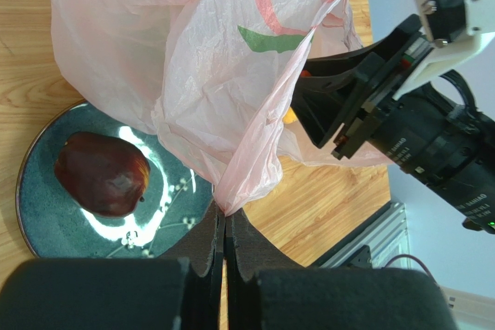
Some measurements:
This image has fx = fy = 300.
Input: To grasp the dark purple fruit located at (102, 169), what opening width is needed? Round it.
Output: 8cm
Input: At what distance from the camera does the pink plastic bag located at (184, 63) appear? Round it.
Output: 14cm
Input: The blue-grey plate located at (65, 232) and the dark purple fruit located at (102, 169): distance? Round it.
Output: 9cm
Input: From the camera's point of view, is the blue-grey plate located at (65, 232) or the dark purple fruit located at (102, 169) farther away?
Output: the blue-grey plate
